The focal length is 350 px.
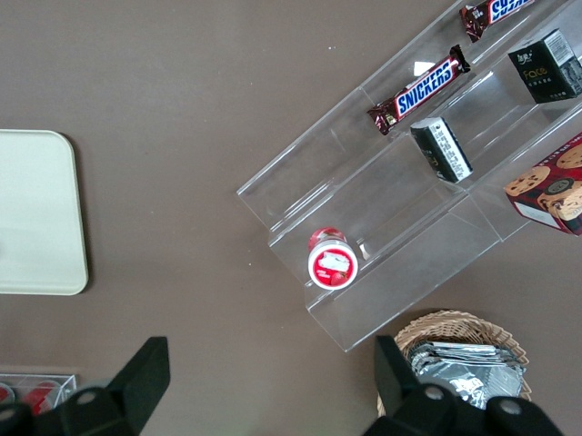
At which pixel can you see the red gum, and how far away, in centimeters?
[331, 263], 38.5 centimeters

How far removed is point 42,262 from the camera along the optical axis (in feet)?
1.881

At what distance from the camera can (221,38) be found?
1.622 ft

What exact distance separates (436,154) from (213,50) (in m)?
0.340

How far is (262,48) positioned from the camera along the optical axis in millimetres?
496

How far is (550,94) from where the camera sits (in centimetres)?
39.0

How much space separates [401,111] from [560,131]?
0.583 feet

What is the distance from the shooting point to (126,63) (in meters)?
0.504

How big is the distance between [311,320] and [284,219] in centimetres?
18.0

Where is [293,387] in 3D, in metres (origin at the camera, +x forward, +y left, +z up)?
(0.621, 0.004, -0.301)

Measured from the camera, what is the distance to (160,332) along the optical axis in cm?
60.1

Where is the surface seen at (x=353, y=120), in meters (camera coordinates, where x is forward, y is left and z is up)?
(0.516, -0.085, 0.145)

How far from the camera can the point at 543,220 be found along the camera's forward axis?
343mm

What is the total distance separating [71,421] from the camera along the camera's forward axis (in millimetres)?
86

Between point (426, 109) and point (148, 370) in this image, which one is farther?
point (426, 109)

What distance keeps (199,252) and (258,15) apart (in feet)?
1.191

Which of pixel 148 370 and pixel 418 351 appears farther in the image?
pixel 418 351

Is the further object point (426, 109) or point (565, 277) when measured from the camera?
point (565, 277)
